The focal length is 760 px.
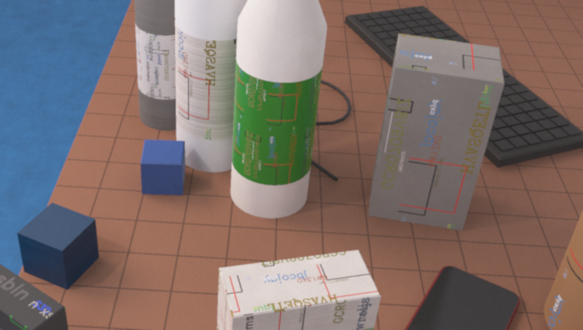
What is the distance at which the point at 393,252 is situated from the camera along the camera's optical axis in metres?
0.702

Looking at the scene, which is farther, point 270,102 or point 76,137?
point 76,137

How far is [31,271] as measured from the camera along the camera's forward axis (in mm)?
640

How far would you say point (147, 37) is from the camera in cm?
76.6

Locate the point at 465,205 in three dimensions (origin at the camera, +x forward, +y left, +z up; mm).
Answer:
(716, -163, -39)

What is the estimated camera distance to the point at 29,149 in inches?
79.28

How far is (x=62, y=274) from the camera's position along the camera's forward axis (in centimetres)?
62.4

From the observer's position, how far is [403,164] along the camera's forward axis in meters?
0.699

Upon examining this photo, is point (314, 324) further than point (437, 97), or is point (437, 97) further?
point (437, 97)

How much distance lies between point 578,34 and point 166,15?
655 mm

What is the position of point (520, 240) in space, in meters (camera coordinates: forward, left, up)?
(0.731, -0.220, -0.072)

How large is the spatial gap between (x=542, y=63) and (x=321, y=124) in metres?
0.361

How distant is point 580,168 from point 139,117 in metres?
0.490

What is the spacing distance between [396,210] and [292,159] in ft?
0.387

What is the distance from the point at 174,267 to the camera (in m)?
0.664

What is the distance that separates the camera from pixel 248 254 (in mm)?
685

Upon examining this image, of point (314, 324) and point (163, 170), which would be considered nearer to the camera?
point (314, 324)
